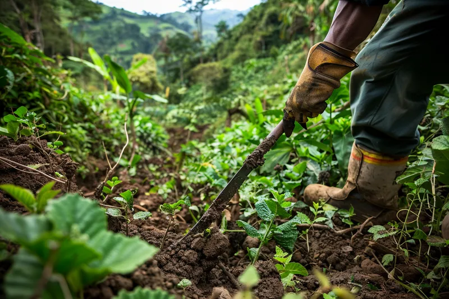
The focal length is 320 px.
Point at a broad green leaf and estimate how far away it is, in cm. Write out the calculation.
Location: (116, 255)
Endpoints: (83, 268), (152, 245)
Size in the image = sqrt((152 - 83)^2 + (268 - 245)^2) = 73 px
Real size ≈ 8.5 cm
Depth = focal length * real size / size in the image = 320 * 8.5 / 73 = 37.3 cm
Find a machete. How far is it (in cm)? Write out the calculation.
Location: (237, 182)
Endpoints: (181, 240), (282, 120)
Size in the image = sqrt((282 - 181)^2 + (240 - 120)^2) = 157 px
Real size ≈ 37.3 cm
Depth = focal length * real size / size in the image = 320 * 37.3 / 157 = 76.0 cm
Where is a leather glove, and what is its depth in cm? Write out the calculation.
Location: (317, 83)
Endpoints: (285, 134), (339, 47)
Size in the image = sqrt((339 - 285)^2 + (134 - 47)^2) = 102 px
Real size ≈ 25.8 cm
Depth = focal length * real size / size in the image = 320 * 25.8 / 102 = 80.9 cm
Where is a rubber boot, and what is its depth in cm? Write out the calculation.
Location: (365, 186)
Endpoints: (306, 203), (403, 171)
Size in the image = sqrt((403 - 306)^2 + (203 - 171)^2) = 102 px
Real size ≈ 28.5 cm
Depth = focal length * real size / size in the image = 320 * 28.5 / 102 = 89.4 cm
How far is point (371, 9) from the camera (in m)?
0.708
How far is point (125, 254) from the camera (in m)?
0.373
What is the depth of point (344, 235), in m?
0.871
